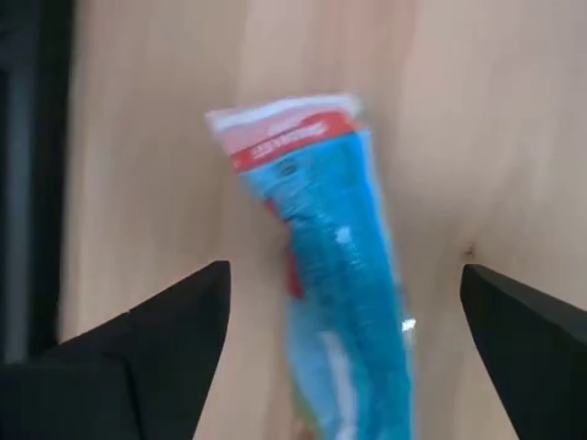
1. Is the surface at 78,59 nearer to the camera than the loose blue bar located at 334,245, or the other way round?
the loose blue bar located at 334,245
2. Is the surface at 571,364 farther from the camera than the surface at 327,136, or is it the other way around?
the surface at 327,136
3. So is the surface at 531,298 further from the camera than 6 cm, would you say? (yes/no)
yes
